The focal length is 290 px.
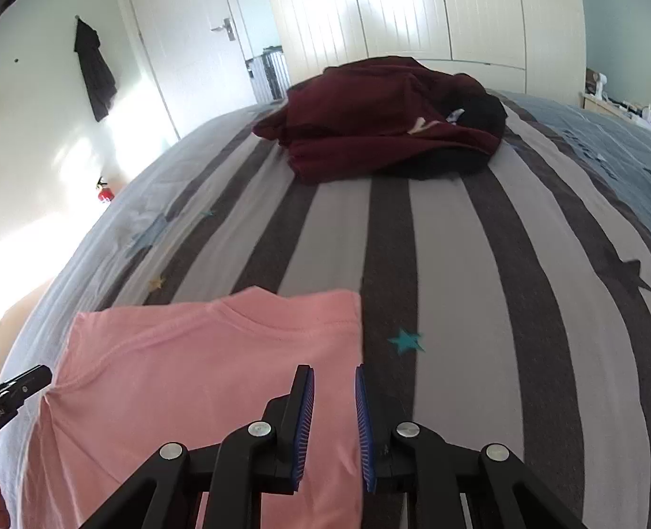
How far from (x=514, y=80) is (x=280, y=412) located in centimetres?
163.4

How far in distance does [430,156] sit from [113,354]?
35.4 centimetres

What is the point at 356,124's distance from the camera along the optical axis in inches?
13.75

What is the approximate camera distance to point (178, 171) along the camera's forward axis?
0.52m

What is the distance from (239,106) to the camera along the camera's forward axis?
6.175ft

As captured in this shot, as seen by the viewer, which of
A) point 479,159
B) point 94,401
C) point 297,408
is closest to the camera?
point 297,408

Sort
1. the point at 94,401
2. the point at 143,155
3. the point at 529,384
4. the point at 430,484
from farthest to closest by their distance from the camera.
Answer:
the point at 143,155 > the point at 94,401 > the point at 529,384 > the point at 430,484

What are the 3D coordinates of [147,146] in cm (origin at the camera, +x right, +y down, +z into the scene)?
(-140.3, -98.0, 188.6)

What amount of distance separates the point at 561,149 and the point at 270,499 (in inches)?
21.38

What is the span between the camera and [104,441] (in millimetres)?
131

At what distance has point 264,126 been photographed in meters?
0.39

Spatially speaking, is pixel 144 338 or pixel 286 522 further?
pixel 144 338

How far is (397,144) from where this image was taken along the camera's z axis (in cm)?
29.7

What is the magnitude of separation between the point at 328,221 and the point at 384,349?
14.4 centimetres

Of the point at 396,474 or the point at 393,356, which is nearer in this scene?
the point at 396,474

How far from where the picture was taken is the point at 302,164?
343 millimetres

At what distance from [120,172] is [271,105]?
1.61 metres

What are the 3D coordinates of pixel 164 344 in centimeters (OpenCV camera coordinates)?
(-11.5, 5.4, 18.0)

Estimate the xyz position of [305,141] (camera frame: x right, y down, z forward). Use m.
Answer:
(-0.027, -0.163, 0.364)

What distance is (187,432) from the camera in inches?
5.24

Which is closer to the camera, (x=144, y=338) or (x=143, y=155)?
(x=144, y=338)

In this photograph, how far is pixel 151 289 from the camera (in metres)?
0.26

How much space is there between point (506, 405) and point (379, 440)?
99 millimetres
